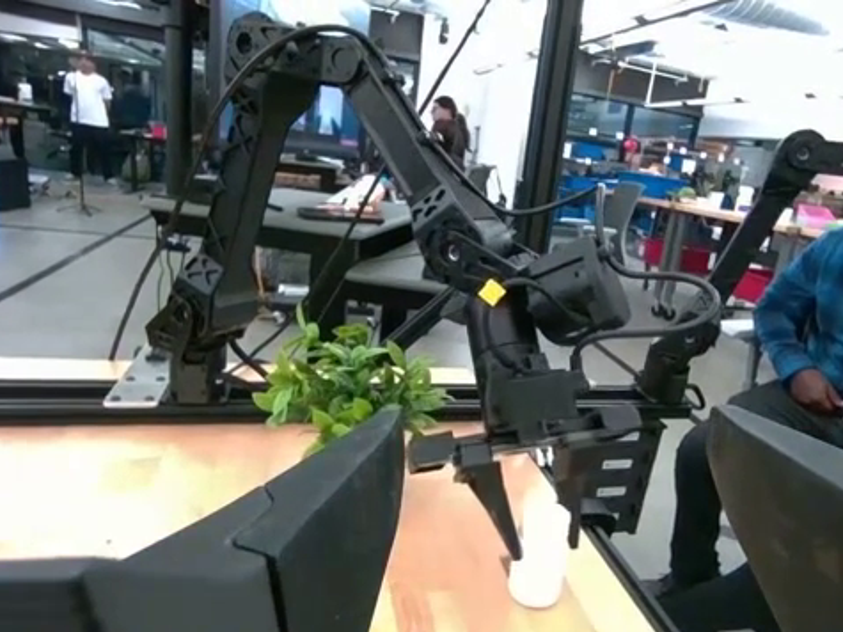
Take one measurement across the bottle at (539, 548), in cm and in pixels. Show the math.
Actual size ~ 3.7 cm
Edges: (523, 546), (569, 552)
Size in the image = sqrt((569 - 523)**2 + (552 - 546)**2) = 46 px
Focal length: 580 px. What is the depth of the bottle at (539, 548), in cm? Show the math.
Depth = focal length * actual size / size in the image = 580 * 3.7 / 46 = 46.7 cm
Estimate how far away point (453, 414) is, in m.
0.720
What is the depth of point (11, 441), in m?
0.537
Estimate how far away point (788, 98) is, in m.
4.937
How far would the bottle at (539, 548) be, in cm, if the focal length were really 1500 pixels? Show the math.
Depth = focal length * actual size / size in the image = 1500 * 3.7 / 46 = 120.7 cm
